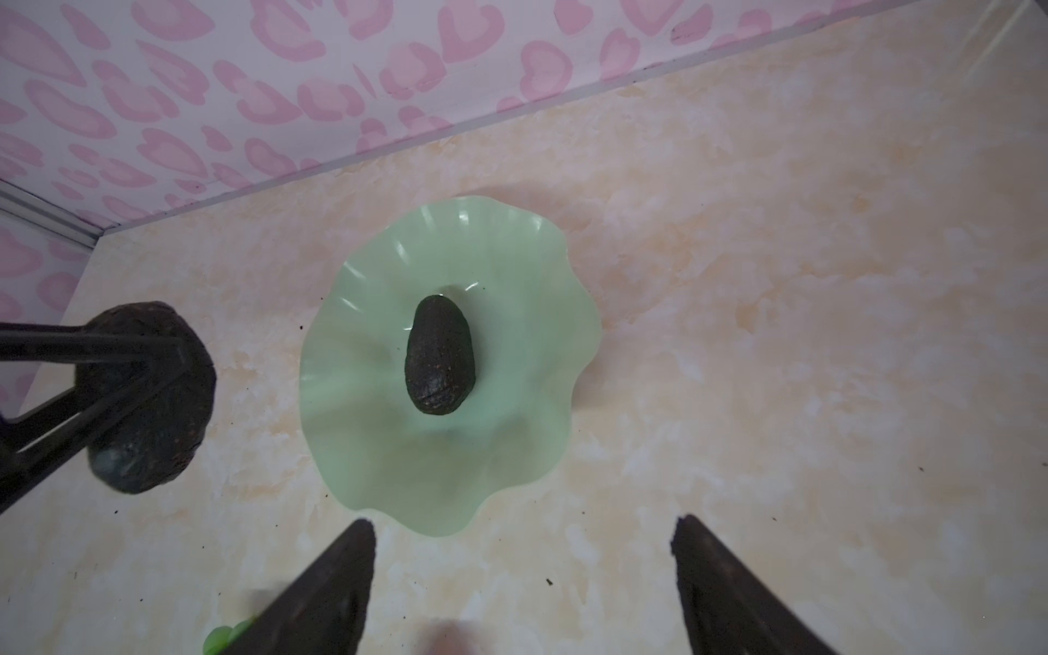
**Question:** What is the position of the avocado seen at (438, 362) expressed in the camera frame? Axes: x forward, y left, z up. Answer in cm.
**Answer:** 26.3, 5.9, -2.4

